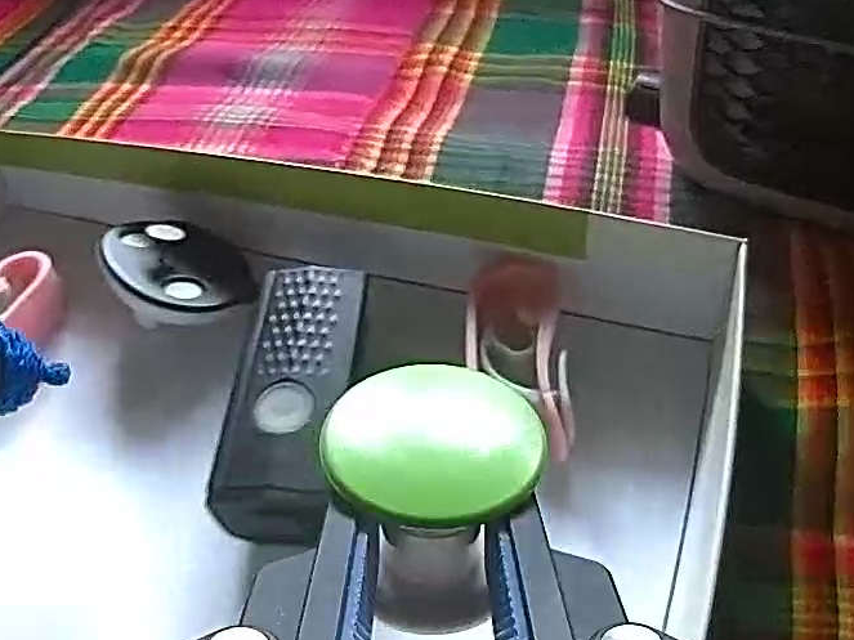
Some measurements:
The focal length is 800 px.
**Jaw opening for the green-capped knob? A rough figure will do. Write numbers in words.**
three centimetres

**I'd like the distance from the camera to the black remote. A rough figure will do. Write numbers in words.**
fifteen centimetres

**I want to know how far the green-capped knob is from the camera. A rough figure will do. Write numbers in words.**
eleven centimetres

